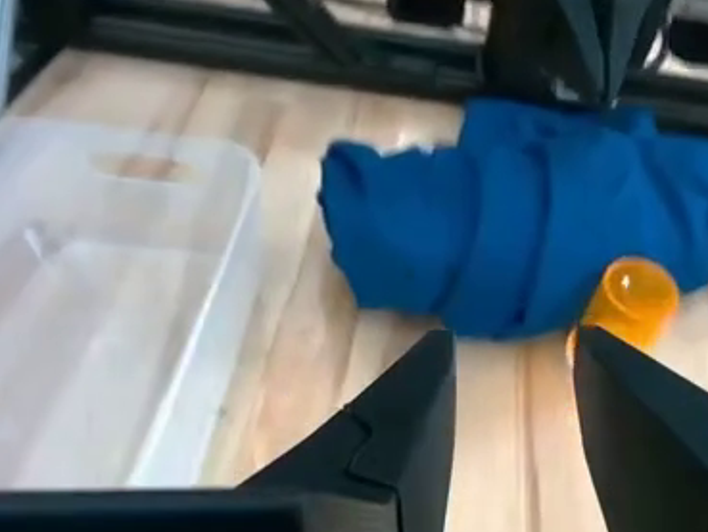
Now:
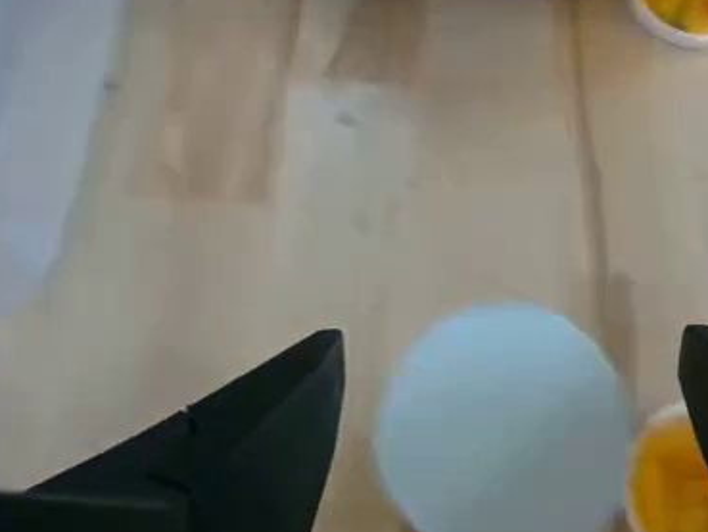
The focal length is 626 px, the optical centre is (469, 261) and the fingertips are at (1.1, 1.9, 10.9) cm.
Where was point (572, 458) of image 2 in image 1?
out of view
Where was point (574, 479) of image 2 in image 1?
out of view
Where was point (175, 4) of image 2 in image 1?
[269, 354]
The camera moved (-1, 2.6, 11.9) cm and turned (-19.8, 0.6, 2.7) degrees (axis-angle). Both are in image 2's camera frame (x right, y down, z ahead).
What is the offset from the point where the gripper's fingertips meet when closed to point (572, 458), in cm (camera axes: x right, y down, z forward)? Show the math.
Match in image 1: out of view, so can't triangulate
Depth by eye ≈ 11.3 cm
Right of the camera = (x - centre x) * depth / focal length = (572 - 469) * 11.3 / 626 = 1.9 cm
Down from the camera = (y - centre y) * depth / focal length = (458 - 261) * 11.3 / 626 = 3.6 cm
Offset = (right, down, depth) - fingertips = (1.9, 3.6, 11.3) - (1.1, 1.9, 10.9) = (0.8, 1.7, 0.4) cm
Between the fingers? maybe
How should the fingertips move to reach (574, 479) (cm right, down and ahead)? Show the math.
Match in image 1: out of view, so can't triangulate
Depth by eye ≈ 11.2 cm
Right of the camera = (x - centre x) * depth / focal length = (574 - 469) * 11.2 / 626 = 1.9 cm
Down from the camera = (y - centre y) * depth / focal length = (479 - 261) * 11.2 / 626 = 3.9 cm
Offset = (right, down, depth) - fingertips = (1.9, 3.9, 11.2) - (1.1, 1.9, 10.9) = (0.8, 2.0, 0.3) cm
Between the fingers? no
